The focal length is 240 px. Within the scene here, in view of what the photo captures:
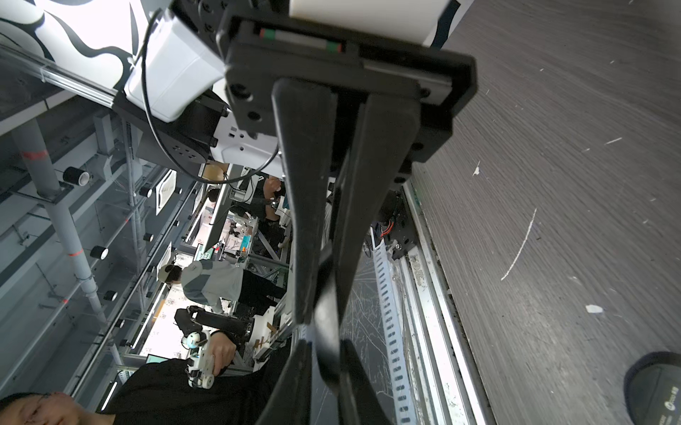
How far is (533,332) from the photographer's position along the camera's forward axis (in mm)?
220

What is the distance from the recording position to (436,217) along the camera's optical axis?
0.372m

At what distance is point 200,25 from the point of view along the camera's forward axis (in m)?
0.172

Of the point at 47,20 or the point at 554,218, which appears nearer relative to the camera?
the point at 554,218

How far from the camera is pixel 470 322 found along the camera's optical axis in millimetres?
275

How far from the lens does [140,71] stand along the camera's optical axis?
263mm

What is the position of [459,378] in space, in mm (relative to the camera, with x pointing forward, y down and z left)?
(267, 172, -148)

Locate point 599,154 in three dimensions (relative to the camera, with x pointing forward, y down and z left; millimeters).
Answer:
(216, -50, -247)

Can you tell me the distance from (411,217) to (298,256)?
370mm

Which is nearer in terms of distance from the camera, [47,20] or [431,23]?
[431,23]

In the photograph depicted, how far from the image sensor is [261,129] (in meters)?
0.106

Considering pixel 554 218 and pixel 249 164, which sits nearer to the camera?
pixel 554 218

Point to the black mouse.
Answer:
(659, 389)

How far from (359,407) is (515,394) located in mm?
250

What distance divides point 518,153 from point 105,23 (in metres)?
0.820

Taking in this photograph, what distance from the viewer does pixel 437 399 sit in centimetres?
28.2

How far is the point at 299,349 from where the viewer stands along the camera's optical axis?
86 mm

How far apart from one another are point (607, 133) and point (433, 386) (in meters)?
0.303
